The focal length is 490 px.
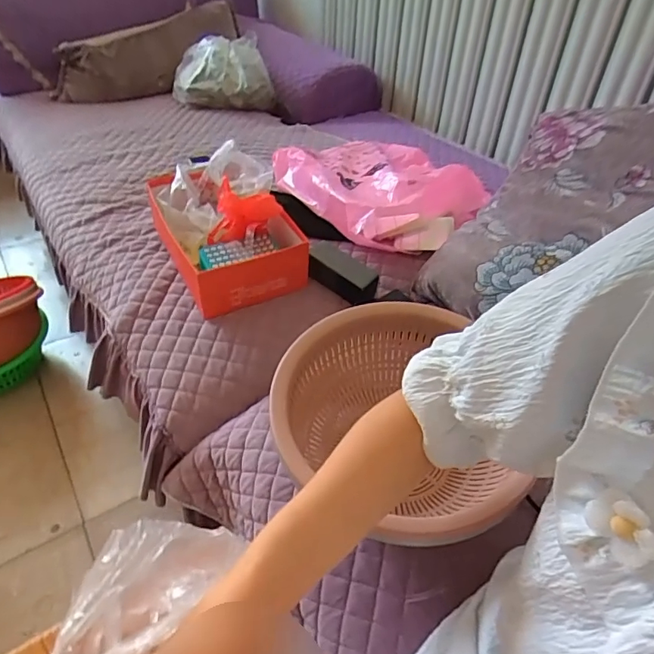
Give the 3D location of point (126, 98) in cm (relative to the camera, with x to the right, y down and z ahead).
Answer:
(-63.7, -72.6, 154.7)

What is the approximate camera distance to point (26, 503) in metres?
1.004

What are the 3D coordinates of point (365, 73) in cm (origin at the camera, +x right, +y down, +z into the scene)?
(11.3, -74.8, 143.7)

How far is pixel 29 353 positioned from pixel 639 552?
1.296m

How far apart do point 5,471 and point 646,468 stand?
118.5 centimetres

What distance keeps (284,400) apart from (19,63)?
156.6 centimetres

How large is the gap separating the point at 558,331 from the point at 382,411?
0.166 meters

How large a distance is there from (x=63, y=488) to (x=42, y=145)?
0.876 meters

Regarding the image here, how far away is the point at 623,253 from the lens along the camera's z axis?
24.8 cm

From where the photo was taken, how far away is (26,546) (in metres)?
0.948

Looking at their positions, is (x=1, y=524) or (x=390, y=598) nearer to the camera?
(x=390, y=598)

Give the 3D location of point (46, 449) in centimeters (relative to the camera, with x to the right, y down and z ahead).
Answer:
(-62.3, 27.2, 108.0)

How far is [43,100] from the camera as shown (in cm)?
152.6

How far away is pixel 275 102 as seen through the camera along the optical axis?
1.437 metres

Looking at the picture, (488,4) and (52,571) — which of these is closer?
(52,571)

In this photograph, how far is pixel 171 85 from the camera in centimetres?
150.0

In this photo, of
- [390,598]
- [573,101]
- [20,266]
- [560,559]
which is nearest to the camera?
[560,559]

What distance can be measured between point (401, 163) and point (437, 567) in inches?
33.35

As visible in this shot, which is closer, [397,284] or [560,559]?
[560,559]

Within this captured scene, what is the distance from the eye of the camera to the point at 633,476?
10.15 inches

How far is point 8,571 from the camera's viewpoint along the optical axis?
2.997 ft

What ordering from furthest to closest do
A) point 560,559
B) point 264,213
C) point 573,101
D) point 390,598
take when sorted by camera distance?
point 573,101 > point 264,213 > point 390,598 > point 560,559

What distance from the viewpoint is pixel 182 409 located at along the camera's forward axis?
0.703 m
